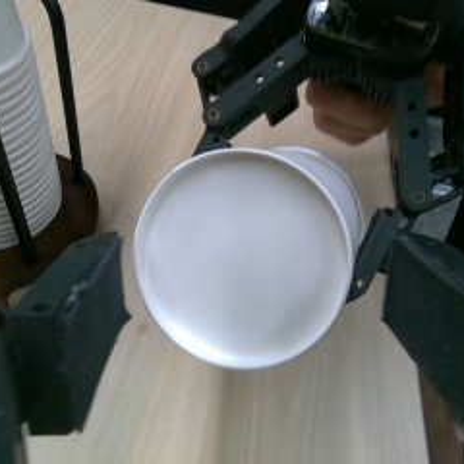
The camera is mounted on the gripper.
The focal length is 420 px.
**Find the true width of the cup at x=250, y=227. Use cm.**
5.6 cm

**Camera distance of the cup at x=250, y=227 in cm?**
10.7 cm

